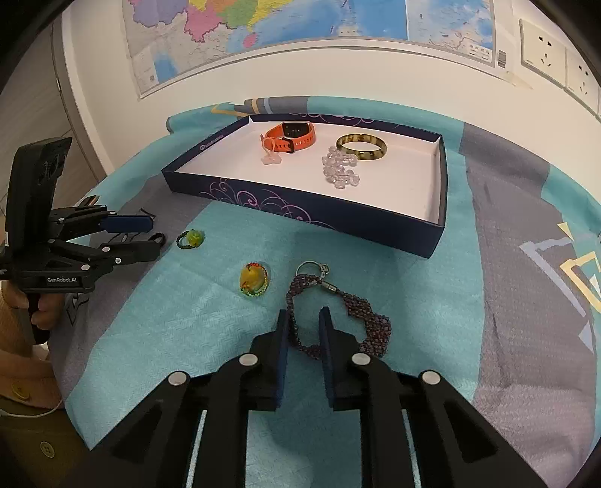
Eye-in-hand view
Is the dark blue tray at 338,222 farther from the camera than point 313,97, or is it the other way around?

Point 313,97 is deeper.

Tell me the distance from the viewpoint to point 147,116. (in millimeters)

Roughly 535 mm.

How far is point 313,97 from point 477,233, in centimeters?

~33.0 cm

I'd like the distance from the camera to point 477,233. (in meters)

The camera is 0.155 m from point 477,233.

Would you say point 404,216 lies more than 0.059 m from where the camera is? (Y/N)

Y

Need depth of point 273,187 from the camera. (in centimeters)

Maybe 16.6 cm.

